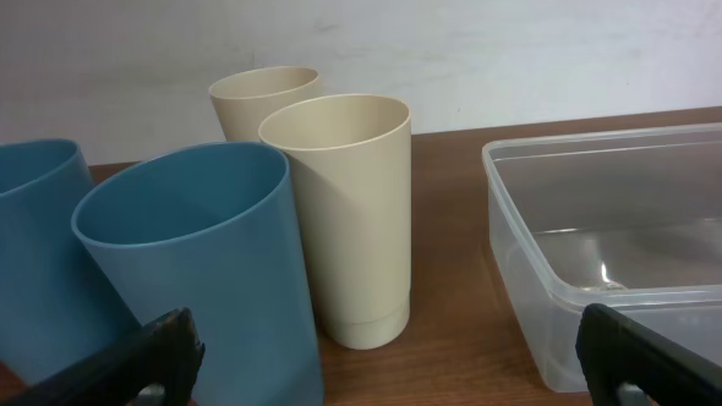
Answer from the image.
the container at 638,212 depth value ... 380 millimeters
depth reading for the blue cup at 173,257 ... 159 millimeters
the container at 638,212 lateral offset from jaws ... 236 millimeters right
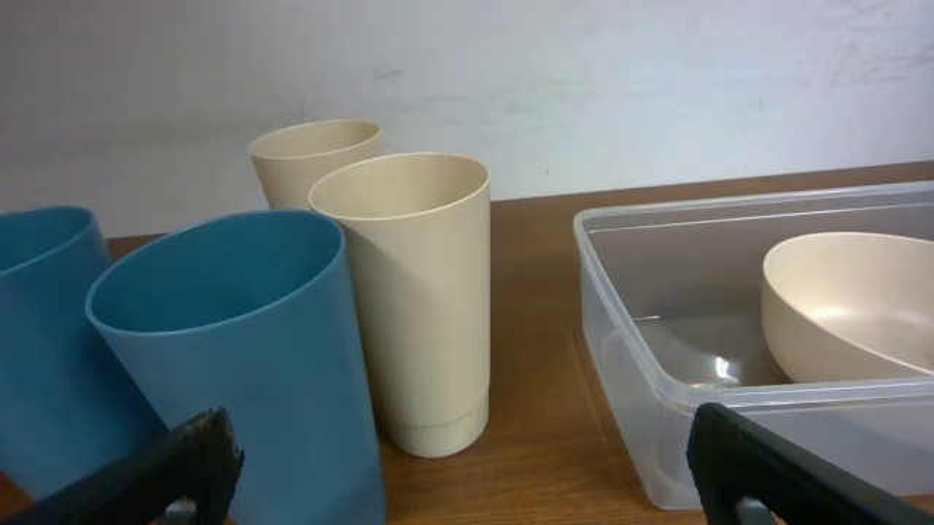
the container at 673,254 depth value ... 362 millimeters
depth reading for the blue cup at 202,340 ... 157 millimeters
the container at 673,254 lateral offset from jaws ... 156 millimeters right
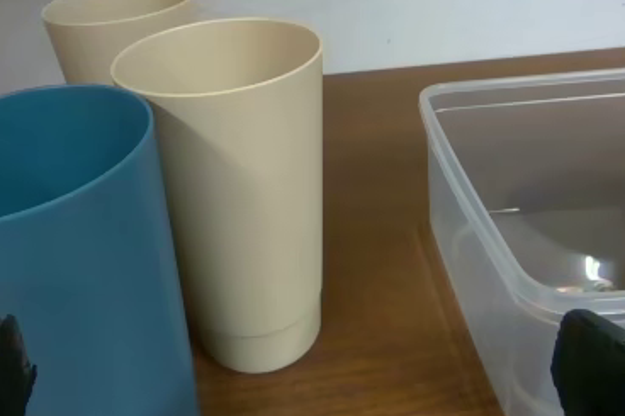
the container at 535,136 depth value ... 362 millimeters
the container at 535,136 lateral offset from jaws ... 156 millimeters right
